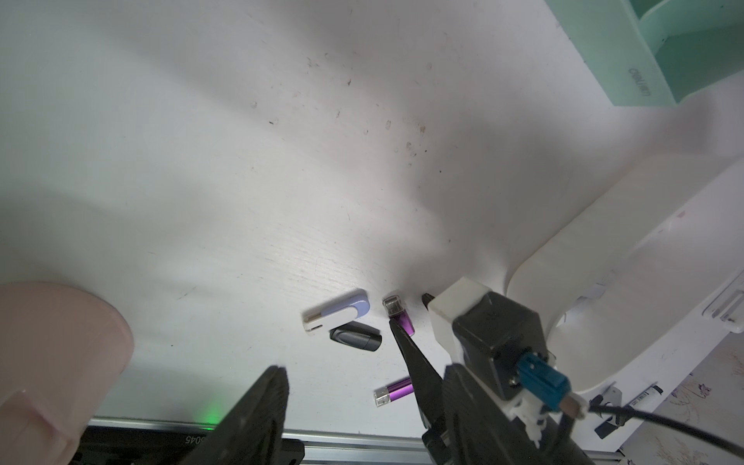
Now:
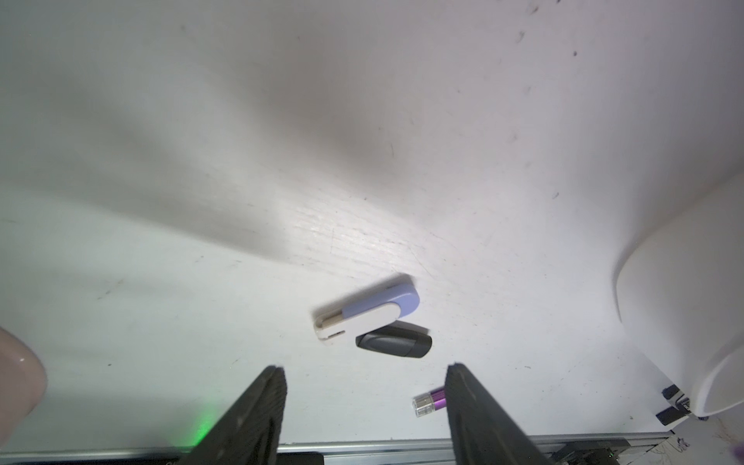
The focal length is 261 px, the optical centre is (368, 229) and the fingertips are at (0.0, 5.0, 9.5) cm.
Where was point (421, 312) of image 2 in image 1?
[371, 315]
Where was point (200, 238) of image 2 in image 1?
[242, 263]
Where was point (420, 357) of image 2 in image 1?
[373, 351]
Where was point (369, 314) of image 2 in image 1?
[337, 313]
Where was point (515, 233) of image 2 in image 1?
[428, 264]
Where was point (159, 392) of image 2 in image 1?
[196, 370]
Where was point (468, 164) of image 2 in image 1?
[392, 224]
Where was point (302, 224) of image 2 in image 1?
[299, 256]
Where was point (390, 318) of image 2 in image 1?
[351, 317]
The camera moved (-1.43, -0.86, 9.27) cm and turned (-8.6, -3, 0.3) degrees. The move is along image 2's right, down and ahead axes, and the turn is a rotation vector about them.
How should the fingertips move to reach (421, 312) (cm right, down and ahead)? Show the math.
Same point in image 1: (371, 315)
Lens distortion: small
Without the rotation = (371, 315) rotated by (8.6, 3, -0.3) degrees = (385, 273)
Disparity in y = 273 − 312 = -39 px
Pixels from centre = 273 − 229 = 44 px
Depth = (focal length × move down − pixels from centre × move ahead) / disparity = (261 × (-0.86) − 44 × 9.27) / (-39) = (-224.46 − 407.88) / (-39) = -632.34 / (-39) = 16.2 cm
Right of the camera ≈ 3.3 cm
Down from the camera ≈ 4.8 cm
Offset = (right, down, depth) − fingertips = (3.3, 4.8, 16.2) − (0.0, 5.0, 9.5) = (3.3, -0.2, 6.7) cm
Is that point where the fingertips would close? no
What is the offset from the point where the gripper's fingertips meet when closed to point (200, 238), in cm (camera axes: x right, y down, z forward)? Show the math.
Same point in image 1: (242, 263)
Lens distortion: small
Without the rotation = (242, 263) rotated by (8.6, 3, -0.3) degrees = (259, 224)
Disparity in x = 259 − 200 = 59 px
Pixels from centre = 259 − 368 = -109 px
Depth = (focal length × move right − pixels from centre × move ahead) / disparity = (261 × (-1.43) − (-109) × 9.27) / 59 = (-373.23 − (-1010.43)) / 59 = 637.2 / 59 = 10.8 cm
Right of the camera = (x − centre x) × depth / focal length = (200 − 368) × 10.8 / 261 = -7.0 cm
Down from the camera = (y − centre y) × depth / focal length = (238 − 229) × 10.8 / 261 = 0.4 cm
Offset = (right, down, depth) − fingertips = (-7.0, 0.4, 10.8) − (0.0, 5.0, 9.5) = (-7.0, -4.6, 1.3) cm
Is that point where the fingertips would close? no
